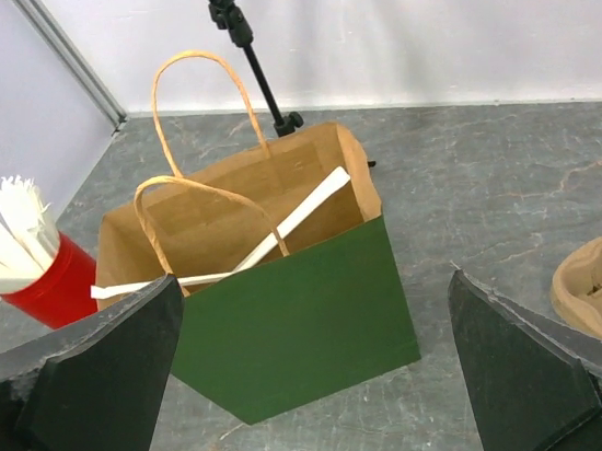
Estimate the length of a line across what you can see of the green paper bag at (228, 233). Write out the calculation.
Actual size ≈ 21.9 cm
Endpoints: (97, 284), (370, 179)
Size in the image = √((370 − 97)² + (284 − 179)²) = 292 px
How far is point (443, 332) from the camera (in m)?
0.537
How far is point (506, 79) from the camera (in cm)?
71.4
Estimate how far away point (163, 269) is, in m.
0.448
